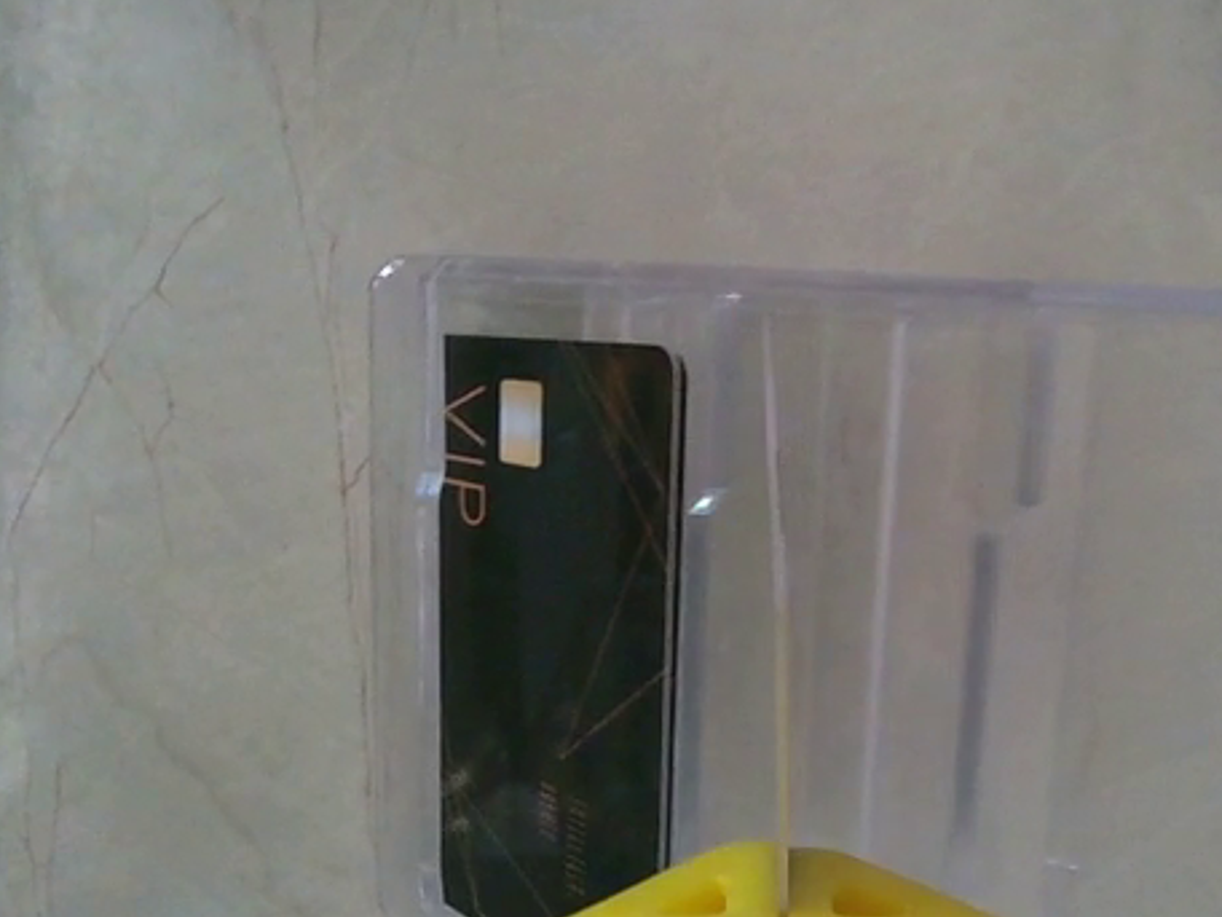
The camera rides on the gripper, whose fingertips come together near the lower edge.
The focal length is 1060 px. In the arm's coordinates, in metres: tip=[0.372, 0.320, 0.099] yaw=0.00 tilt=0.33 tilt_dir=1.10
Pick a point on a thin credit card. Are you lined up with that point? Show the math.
Thin credit card: at (561, 430)
Where the gripper would land: (701, 646)
Gap right in the picture: about -0.019 m
Gap up in the picture: about 0.039 m
Picture right, in the arm's axes = (cos(yaw), sin(yaw)) = (cos(0.00), sin(0.00)) = (1.000, 0.000)
Picture up, in the arm's axes = (-sin(yaw), cos(yaw)) = (0.000, 1.000)
Move = gap right * picture right + gap up * picture up = -0.019 * (1.000, 0.000) + 0.039 * (0.000, 1.000) = (-0.019, 0.039) m
Goal = tip + move = (0.372, 0.320) + (-0.019, 0.039) = (0.353, 0.359) m
Distance to move = sqrt((-0.019)^2 + 0.039^2) = 0.043 m
Lined up (within 0.02 m)? 0.043 >= 0.02, so no
